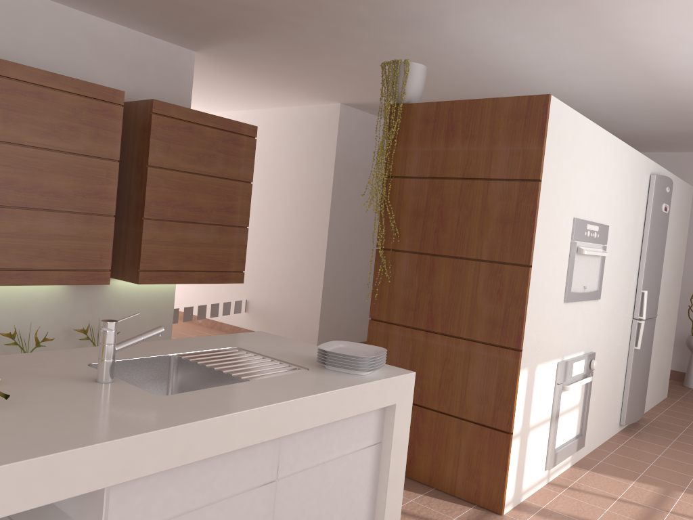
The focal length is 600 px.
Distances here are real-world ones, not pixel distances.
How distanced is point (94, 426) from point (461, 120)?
7.64 ft

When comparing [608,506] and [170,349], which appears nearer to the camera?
[170,349]

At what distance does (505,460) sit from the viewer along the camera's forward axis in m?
2.86

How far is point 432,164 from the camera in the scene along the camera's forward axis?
3.15 meters

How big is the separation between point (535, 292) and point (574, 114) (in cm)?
94

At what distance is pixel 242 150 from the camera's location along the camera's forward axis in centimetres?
446

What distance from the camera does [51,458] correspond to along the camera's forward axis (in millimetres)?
1161

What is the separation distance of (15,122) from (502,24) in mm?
2704

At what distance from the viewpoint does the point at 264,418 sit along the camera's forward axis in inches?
62.9

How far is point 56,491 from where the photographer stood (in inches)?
46.3

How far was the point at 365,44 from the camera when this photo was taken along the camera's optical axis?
3.91m

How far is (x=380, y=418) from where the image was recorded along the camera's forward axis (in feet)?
6.88

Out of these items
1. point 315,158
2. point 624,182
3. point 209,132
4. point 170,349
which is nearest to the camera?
point 170,349

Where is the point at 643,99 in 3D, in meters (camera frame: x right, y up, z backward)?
(2.27, 1.23, -4.60)

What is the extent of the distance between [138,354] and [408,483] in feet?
5.69

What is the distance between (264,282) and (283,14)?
3.39m

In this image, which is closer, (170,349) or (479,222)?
(170,349)

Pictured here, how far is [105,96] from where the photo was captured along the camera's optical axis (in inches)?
142

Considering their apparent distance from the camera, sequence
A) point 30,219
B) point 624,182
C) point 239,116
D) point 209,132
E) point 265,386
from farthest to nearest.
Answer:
1. point 239,116
2. point 209,132
3. point 624,182
4. point 30,219
5. point 265,386

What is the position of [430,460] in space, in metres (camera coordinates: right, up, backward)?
(0.43, -1.04, -3.12)

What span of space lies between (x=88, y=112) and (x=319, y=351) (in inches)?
91.9

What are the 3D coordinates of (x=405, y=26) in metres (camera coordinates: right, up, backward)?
(0.34, 1.36, -3.49)

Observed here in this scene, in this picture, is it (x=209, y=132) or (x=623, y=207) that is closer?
(x=623, y=207)
